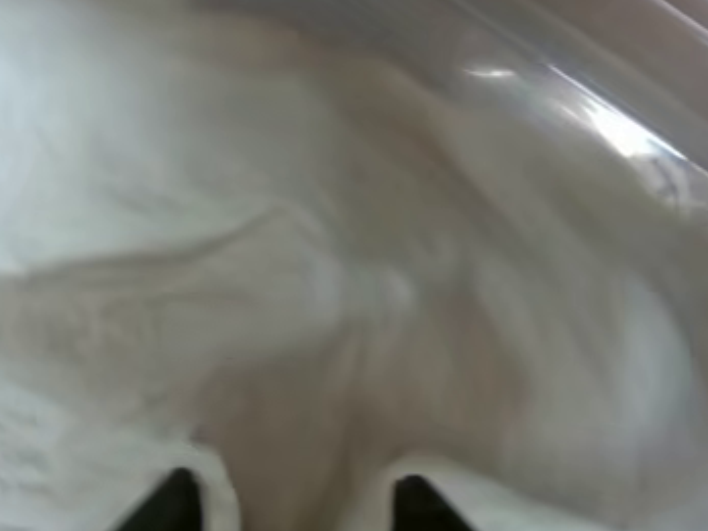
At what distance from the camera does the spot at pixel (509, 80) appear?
Approximately 28.4 cm
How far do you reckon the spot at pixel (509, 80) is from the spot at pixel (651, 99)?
Approximately 5.7 cm
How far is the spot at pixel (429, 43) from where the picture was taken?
Approximately 28.1 cm
